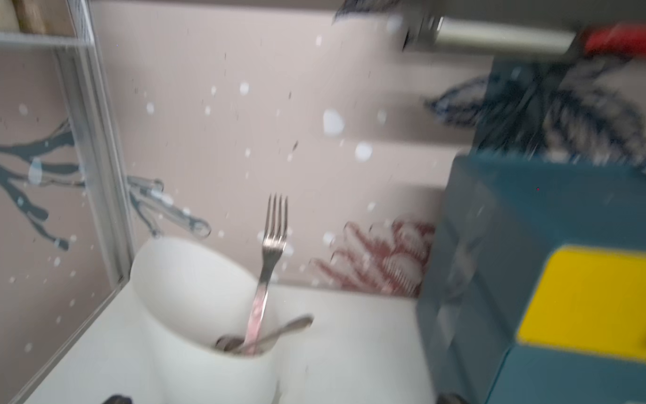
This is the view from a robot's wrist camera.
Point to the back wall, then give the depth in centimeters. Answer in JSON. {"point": [254, 121], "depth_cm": 47}
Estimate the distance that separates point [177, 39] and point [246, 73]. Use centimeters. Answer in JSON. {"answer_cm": 10}
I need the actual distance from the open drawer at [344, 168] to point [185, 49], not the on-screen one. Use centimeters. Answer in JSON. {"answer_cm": null}
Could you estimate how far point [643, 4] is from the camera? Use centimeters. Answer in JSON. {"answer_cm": 27}
